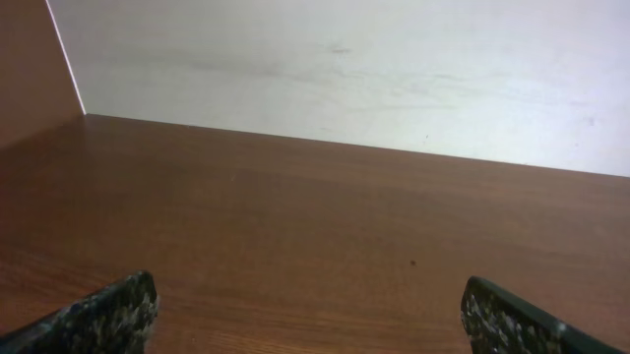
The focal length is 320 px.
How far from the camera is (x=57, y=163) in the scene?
482 mm

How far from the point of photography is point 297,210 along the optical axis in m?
0.422

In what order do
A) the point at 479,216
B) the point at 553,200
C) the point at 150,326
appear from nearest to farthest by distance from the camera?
1. the point at 150,326
2. the point at 479,216
3. the point at 553,200

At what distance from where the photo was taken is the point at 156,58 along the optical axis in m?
0.595

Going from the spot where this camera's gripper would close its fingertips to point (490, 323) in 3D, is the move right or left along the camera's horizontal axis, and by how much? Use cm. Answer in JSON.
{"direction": "right", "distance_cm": 4.6}

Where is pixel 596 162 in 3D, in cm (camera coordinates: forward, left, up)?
(58.2, -51.6, 2.8)

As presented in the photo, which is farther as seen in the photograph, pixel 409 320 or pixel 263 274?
pixel 263 274

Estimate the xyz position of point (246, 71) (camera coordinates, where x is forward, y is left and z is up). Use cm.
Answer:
(58.5, 12.7, 19.5)

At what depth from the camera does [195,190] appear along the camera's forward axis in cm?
44.6

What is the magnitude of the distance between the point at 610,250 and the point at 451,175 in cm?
22.2

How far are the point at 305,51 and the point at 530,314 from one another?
0.550 meters

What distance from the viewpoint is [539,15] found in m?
0.485

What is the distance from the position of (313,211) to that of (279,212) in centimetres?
4.5

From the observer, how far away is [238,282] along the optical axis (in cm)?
31.2

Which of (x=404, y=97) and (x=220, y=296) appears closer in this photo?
(x=220, y=296)

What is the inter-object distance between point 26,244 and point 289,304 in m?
0.288

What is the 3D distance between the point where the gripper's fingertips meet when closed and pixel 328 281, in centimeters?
23.7

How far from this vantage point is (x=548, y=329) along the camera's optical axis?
0.065 m

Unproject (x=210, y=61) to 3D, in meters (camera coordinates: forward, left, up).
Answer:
(0.585, 0.194, 0.214)

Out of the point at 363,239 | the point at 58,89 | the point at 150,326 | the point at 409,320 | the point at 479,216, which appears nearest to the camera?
the point at 150,326

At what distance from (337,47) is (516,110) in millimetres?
333

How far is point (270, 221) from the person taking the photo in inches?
15.71

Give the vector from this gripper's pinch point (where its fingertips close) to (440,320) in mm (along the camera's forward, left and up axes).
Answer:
(196, -116, -97)

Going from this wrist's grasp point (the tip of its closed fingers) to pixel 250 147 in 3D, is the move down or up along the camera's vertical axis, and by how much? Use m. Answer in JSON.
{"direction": "up", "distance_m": 0.088}

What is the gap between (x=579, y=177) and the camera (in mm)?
573

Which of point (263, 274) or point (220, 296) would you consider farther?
point (263, 274)

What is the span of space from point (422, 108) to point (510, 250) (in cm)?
29.1
